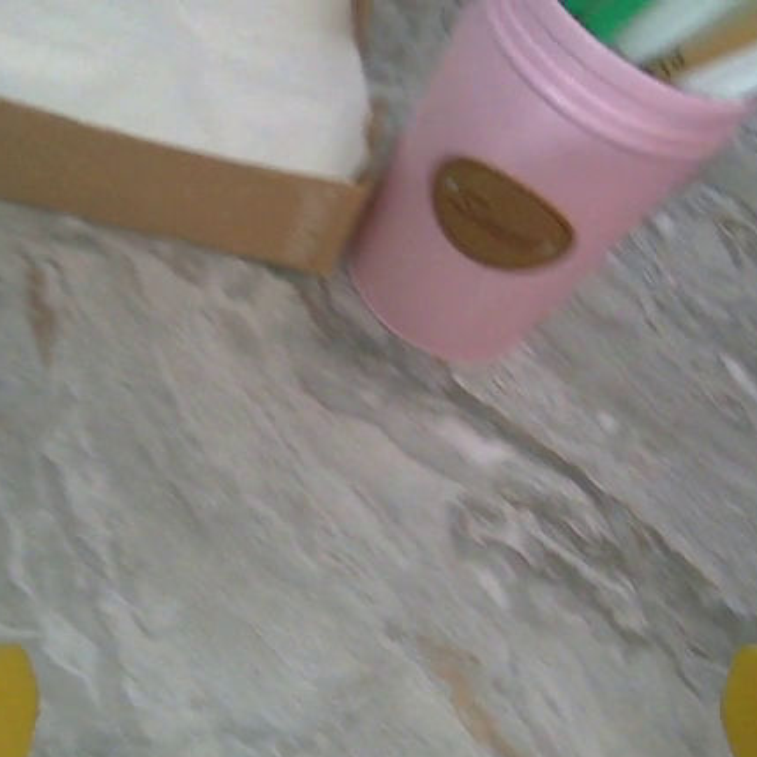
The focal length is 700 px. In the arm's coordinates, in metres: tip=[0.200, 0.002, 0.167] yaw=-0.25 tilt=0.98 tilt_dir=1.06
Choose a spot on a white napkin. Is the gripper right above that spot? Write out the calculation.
White napkin: at (244, 80)
Going straight down, the gripper lands at: (204, 747)
Gap right in the picture ≈ -0.019 m (measured parallel to the ground, though from here the point appears right of the landing spot)
Gap up in the picture ≈ 0.282 m
Picture right, in the arm's axes = (cos(yaw), sin(yaw)) = (cos(-0.25), sin(-0.25)) = (0.969, -0.247)
Picture up, in the arm's axes = (-sin(yaw), cos(yaw)) = (0.247, 0.969)
Move = gap right × picture right + gap up × picture up = -0.019 × (0.969, -0.247) + 0.282 × (0.247, 0.969) = (0.051, 0.278) m
Target = tip + move = (0.200, 0.002) + (0.051, 0.278) = (0.251, 0.280) m
Length of the move = √(0.051² + 0.278²) = 0.283 m
Lined up (within 0.02 m)? 0.283 ≥ 0.02, so no
